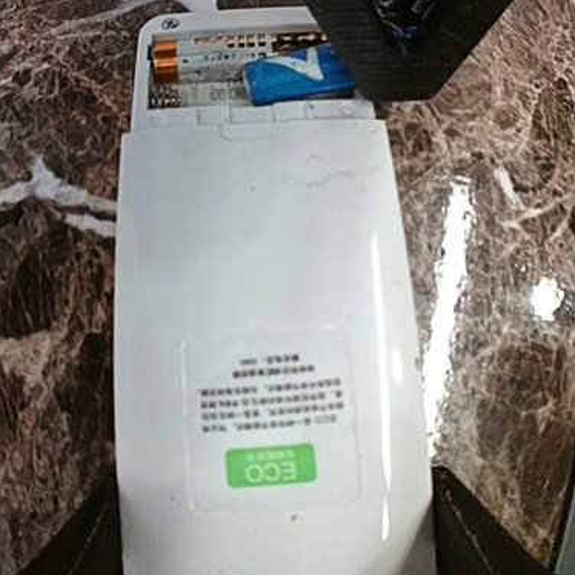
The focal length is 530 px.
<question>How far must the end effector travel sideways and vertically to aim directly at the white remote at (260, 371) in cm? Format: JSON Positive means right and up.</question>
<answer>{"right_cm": -0.4, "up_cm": 2.8}</answer>
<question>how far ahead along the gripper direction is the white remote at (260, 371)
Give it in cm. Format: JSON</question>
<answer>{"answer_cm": 0.6}</answer>
